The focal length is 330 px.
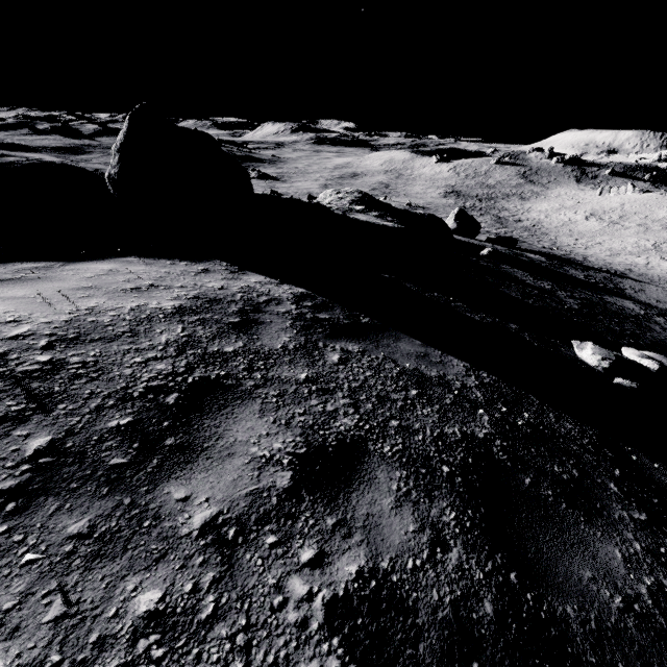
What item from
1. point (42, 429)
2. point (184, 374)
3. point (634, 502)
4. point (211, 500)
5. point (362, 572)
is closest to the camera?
point (362, 572)

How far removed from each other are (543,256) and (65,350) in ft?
113

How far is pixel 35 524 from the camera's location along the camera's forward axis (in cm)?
142

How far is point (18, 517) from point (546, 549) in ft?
9.06

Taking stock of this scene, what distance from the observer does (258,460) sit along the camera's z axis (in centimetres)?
203

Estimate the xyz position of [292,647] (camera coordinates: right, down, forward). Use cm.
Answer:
(-16, 120, 127)

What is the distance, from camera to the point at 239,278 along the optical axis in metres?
5.29

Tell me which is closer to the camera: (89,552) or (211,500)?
(89,552)

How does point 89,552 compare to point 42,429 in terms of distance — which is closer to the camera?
point 89,552

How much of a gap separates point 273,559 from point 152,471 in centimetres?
79

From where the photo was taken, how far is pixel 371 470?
2.20m

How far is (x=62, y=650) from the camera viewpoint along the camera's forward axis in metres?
1.11

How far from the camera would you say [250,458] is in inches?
80.0

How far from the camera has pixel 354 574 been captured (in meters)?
1.57

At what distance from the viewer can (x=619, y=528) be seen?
244 centimetres

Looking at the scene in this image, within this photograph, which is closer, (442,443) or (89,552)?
(89,552)

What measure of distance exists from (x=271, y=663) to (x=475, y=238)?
39.5 metres

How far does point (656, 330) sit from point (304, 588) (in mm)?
18282

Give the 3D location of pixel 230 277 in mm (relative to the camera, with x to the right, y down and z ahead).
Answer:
(-1618, -879, 5258)

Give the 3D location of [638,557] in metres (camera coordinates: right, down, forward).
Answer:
(2.05, 1.50, 2.24)

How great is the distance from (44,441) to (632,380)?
8130mm

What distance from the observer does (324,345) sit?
12.2 ft

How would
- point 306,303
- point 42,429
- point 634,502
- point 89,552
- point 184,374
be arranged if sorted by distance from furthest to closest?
point 306,303, point 634,502, point 184,374, point 42,429, point 89,552
